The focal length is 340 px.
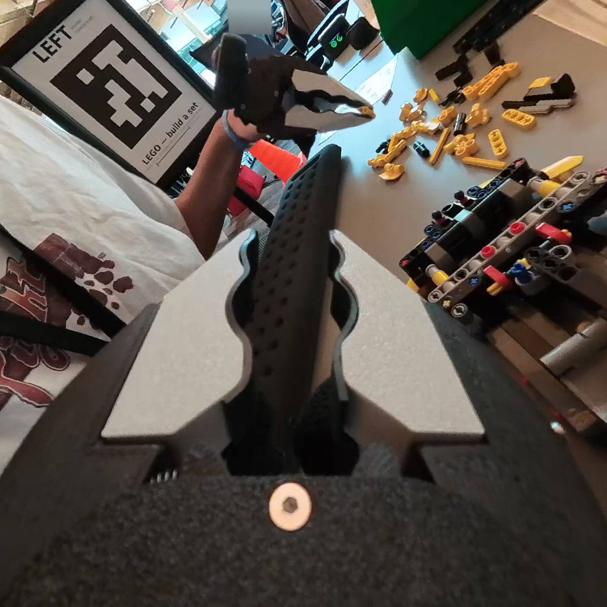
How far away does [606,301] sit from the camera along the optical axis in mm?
112

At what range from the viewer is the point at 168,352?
80 millimetres

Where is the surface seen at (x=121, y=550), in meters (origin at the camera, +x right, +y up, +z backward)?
(-0.024, -0.032, -0.049)

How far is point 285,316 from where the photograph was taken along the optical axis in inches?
11.05

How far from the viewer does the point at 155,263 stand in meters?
0.340

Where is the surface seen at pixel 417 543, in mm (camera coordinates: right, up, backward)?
(15, -31, -50)

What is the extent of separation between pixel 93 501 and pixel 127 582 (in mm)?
16

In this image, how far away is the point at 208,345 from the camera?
82 mm

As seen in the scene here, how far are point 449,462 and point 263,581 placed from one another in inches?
1.36

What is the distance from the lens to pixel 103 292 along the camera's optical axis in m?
0.284

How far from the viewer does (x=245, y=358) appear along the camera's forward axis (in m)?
0.079

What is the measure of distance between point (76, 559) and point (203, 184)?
0.518 m

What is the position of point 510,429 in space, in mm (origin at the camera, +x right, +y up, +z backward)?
(38, -22, -67)

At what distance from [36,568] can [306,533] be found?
3.5cm

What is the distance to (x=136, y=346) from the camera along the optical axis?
82 millimetres

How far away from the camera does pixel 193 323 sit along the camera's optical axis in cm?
8.8
